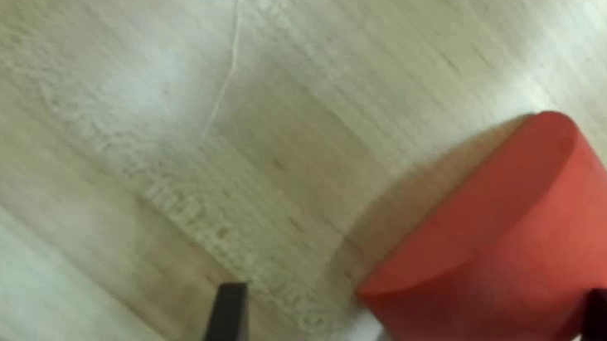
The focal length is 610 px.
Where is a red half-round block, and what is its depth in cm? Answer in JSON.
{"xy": [511, 266], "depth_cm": 15.0}
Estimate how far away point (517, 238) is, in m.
0.149
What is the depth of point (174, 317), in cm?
17.8
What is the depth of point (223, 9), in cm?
17.0
